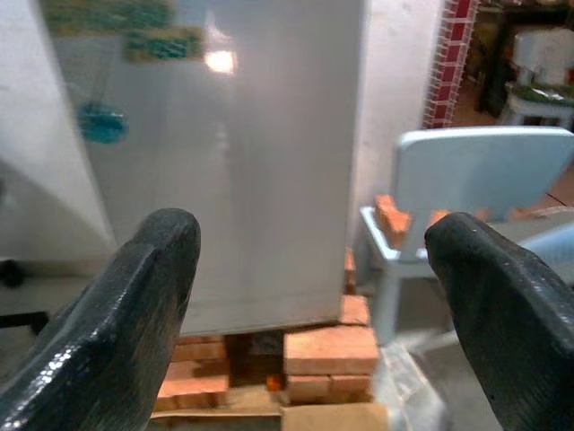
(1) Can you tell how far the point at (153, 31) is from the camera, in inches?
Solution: 18 in.
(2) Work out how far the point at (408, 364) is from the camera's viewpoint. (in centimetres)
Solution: 97 cm.
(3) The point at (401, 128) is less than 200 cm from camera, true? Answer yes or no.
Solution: Yes.
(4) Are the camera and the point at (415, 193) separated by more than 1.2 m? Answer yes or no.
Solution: No.
